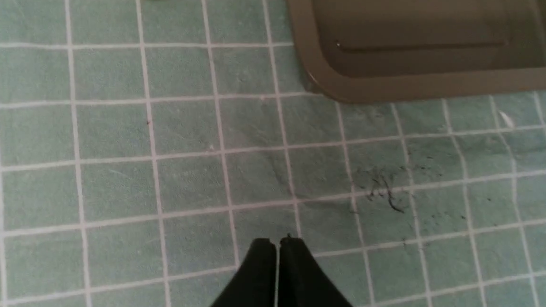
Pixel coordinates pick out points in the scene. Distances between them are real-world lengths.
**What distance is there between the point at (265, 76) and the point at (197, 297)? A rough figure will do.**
17 cm.

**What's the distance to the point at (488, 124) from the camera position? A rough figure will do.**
37 cm.

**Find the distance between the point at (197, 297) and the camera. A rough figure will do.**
28 cm.

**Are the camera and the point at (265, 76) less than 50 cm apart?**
Yes.

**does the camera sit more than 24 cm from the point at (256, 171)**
Yes.

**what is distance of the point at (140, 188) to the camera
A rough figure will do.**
29 cm.

